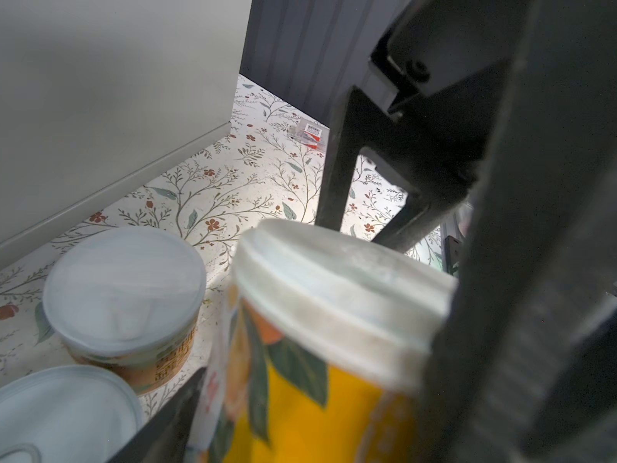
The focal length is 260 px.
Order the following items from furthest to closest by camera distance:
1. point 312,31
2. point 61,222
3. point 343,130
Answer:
point 312,31
point 61,222
point 343,130

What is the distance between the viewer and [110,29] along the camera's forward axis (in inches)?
7.38

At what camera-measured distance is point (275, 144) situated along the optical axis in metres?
0.471

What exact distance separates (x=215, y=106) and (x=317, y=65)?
0.354 metres

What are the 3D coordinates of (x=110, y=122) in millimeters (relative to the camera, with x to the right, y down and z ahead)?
(-170, -87, 225)

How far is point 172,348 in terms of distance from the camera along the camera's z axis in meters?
0.156

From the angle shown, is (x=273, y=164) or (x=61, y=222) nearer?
(x=61, y=222)

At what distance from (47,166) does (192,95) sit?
162 millimetres

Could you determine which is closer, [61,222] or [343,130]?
[343,130]

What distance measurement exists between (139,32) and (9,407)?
0.240 metres

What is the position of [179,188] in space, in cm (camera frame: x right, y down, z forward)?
(-15.7, -4.9, 32.0)

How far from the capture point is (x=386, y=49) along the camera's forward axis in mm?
101

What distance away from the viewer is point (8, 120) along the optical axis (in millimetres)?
160

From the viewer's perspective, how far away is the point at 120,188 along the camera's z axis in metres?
0.272

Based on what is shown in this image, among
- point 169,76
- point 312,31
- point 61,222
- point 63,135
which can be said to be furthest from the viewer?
point 312,31

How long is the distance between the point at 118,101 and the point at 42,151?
67 millimetres

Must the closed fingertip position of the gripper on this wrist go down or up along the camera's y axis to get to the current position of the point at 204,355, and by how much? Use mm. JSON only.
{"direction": "down", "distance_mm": 44}

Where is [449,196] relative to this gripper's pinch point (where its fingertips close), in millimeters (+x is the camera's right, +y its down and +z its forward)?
(68, -67, 32)

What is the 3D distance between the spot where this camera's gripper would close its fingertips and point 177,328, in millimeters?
86

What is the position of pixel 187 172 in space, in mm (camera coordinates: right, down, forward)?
(-158, -72, 343)

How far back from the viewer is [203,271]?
0.550 ft

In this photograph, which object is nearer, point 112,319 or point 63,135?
point 112,319

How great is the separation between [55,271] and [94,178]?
0.450 ft

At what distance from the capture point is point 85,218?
0.249 metres

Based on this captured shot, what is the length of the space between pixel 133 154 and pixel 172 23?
11.9cm

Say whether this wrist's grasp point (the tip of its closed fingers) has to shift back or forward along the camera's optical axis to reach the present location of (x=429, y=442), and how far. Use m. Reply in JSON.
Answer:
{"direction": "back", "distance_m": 0.050}

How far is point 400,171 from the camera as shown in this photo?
117 mm
